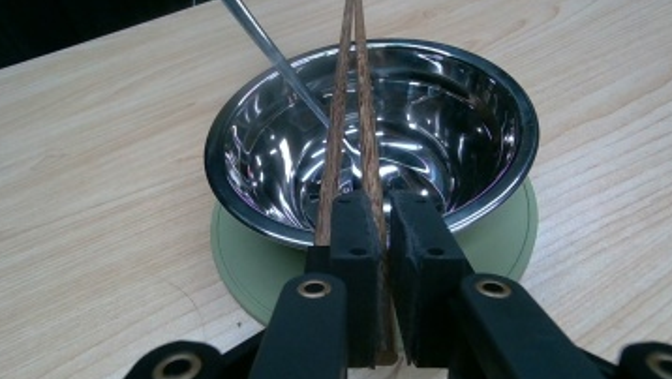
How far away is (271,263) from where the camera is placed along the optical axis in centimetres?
18.6

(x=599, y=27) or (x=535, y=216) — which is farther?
(x=599, y=27)

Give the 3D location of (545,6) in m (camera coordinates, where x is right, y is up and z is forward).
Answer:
(0.166, 0.145, 0.324)

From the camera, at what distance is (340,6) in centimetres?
37.5

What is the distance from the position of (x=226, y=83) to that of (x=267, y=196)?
159mm

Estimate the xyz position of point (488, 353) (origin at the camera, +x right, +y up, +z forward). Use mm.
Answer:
(23, -25, 60)

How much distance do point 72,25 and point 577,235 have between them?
5.658 ft

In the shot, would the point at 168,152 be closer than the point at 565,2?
Yes

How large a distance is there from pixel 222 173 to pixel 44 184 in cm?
16.5

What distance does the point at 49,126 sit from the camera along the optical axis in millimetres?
299

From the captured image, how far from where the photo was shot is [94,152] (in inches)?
10.62

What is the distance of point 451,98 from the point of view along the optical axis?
196 mm

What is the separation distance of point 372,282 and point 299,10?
356mm

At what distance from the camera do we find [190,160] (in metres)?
0.251

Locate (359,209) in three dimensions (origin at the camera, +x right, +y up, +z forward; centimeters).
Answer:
(0.6, -0.5, 9.9)

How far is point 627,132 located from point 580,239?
0.083 m

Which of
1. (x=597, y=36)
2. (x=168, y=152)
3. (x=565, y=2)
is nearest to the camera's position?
(x=168, y=152)

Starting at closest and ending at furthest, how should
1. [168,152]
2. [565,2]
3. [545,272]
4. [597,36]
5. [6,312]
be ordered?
[545,272] → [6,312] → [168,152] → [597,36] → [565,2]

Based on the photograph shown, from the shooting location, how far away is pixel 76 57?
1.231 feet

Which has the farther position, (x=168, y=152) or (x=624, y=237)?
(x=168, y=152)

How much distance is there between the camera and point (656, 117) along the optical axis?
22.4cm

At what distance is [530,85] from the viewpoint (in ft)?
0.845

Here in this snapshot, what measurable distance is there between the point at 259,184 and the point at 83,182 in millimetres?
138
